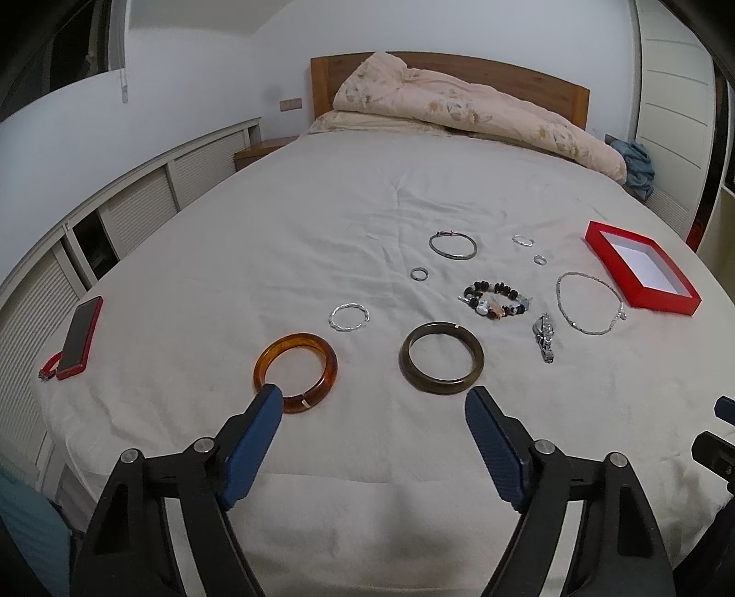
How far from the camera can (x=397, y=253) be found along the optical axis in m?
0.383

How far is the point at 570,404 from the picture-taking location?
0.207m

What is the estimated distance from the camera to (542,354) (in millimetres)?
252

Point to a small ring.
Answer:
(419, 274)

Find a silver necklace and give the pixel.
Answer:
(590, 302)

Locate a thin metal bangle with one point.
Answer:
(453, 245)

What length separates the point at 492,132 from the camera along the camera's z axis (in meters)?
1.147

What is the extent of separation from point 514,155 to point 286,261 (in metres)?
1.280

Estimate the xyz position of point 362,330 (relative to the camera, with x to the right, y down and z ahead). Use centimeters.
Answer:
(-1.1, 1.8, 27.8)

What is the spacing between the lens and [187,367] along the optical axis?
0.237 metres

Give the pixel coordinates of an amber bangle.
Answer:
(296, 373)

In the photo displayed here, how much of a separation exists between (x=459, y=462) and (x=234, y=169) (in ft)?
6.650

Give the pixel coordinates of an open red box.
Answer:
(643,294)

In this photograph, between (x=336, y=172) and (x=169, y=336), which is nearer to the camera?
(x=169, y=336)

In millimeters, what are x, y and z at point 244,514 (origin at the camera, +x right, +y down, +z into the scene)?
(-90, 141, 145)

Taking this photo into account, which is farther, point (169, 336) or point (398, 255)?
point (398, 255)

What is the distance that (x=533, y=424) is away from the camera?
7.77 inches

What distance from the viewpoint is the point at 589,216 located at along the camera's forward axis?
0.572 meters

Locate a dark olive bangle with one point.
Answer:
(442, 357)

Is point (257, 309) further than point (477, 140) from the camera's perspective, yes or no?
No

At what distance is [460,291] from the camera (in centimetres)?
32.4

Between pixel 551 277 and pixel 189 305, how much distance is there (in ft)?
1.629

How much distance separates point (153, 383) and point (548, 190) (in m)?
1.005
